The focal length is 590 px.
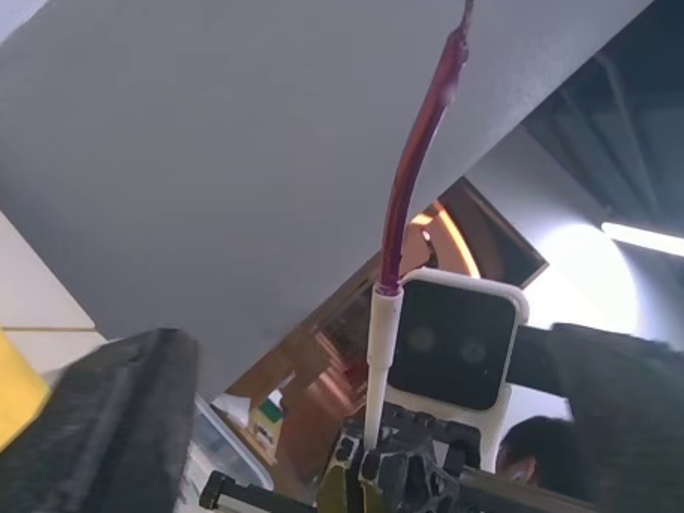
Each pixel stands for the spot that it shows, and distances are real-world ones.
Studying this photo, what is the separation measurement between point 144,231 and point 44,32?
29.8 centimetres

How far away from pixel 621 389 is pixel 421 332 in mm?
139

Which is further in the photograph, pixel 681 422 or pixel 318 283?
pixel 318 283

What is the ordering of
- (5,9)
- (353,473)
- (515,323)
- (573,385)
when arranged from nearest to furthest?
(573,385) → (353,473) → (515,323) → (5,9)

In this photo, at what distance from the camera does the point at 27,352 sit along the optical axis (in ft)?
1.57

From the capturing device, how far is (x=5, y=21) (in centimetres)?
76.3

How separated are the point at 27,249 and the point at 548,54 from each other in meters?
0.72

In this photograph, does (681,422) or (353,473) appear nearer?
(681,422)

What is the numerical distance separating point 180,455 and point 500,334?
0.15 m

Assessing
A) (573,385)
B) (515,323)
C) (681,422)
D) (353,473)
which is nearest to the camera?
(681,422)

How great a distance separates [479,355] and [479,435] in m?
0.03

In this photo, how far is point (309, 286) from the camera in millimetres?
794

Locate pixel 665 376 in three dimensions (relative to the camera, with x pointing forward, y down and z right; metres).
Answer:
(0.077, 0.016, 0.042)

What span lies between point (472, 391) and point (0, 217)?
67.4cm

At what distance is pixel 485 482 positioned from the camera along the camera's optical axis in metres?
0.17

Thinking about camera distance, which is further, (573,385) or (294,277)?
(294,277)

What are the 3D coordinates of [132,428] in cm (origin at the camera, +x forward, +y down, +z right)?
(6.5, 2.0, -2.4)

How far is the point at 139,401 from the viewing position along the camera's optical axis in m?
0.07

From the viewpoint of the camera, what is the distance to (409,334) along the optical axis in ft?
0.72

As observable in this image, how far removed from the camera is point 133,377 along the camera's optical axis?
0.241 ft

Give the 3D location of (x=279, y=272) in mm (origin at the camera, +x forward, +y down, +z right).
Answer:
(794, 24, -85)

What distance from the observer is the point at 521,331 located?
210 millimetres

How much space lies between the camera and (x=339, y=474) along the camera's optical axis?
14.5 centimetres
